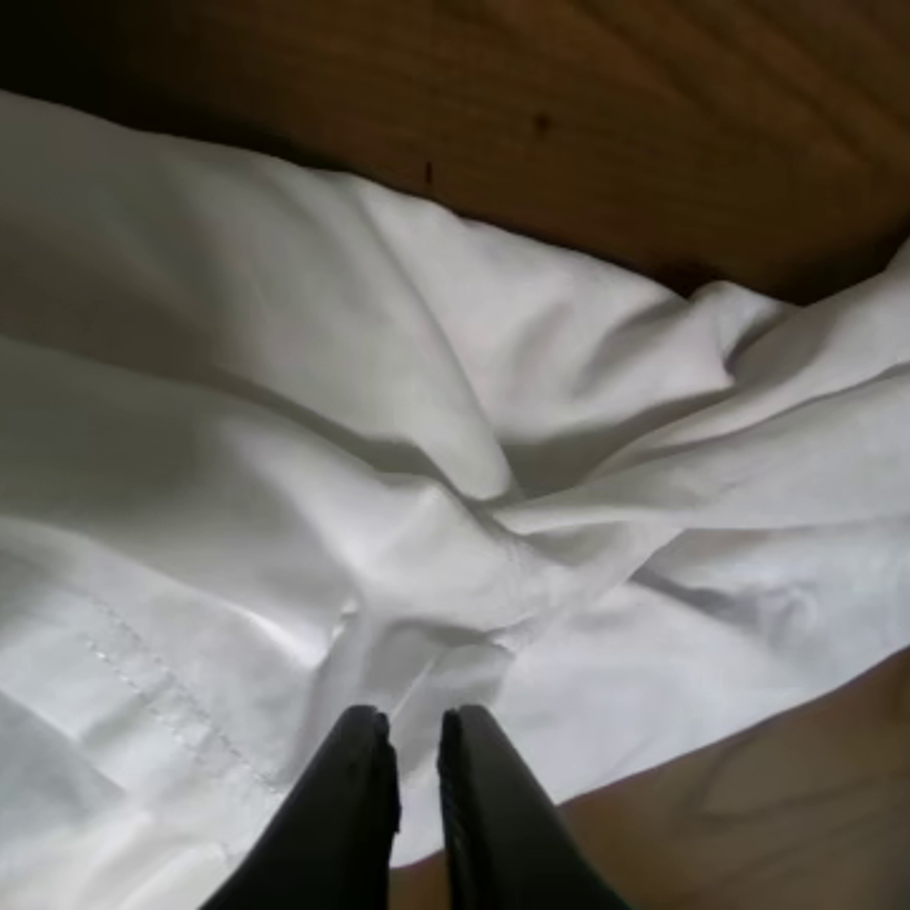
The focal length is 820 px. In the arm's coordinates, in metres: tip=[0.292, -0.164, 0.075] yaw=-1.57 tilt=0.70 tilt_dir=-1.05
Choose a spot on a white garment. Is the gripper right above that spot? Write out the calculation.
White garment: pixel (398, 468)
Where the gripper would land: (161, 576)
Offset right in the image ≈ 0.052 m
Offset up in the image ≈ 0.019 m
Image right, in the arm's axes = (cos(yaw), sin(yaw)) = (cos(-1.57), sin(-1.57)) = (0.001, -1.000)
Image up, in the arm's axes = (-sin(yaw), cos(yaw)) = (1.000, 0.001)
Move = offset right × image right + offset up × image up = 0.052 × (0.001, -1.000) + 0.019 × (1.000, 0.001) = (0.019, -0.052) m
Goal = tip + move = (0.292, -0.164) + (0.019, -0.052) = (0.311, -0.216) m
Distance to move = √(0.019² + (-0.052)²) = 0.055 m
Lined up (within 0.02 m)? 0.055 ≥ 0.02, so no
